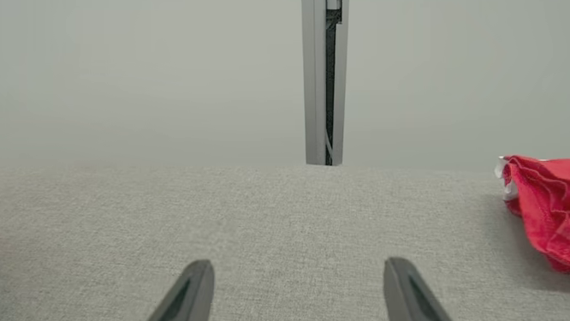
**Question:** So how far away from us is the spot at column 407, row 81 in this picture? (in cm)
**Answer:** I'd estimate 69.6 centimeters.

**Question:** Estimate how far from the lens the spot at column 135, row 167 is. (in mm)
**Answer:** 465 millimeters.

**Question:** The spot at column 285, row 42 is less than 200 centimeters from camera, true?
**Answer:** yes

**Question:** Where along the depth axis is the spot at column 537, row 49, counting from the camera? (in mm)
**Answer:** Close to 642 millimeters.

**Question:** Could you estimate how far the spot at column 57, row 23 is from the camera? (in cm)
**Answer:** It's 74.6 centimeters away.

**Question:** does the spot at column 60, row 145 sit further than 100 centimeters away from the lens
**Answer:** no

